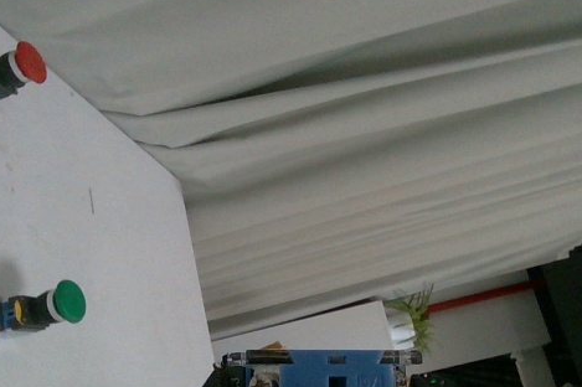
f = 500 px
**will need to grip the green-capped button at x=68, y=297, how wide is it
Tell me briefly.**
I'd say 2.8 centimeters.

**What is the distance between the green-capped button at x=68, y=297 and the red-capped button at x=30, y=61, measured point to point? Tell me briefly.**
Looks like 22.2 centimeters.

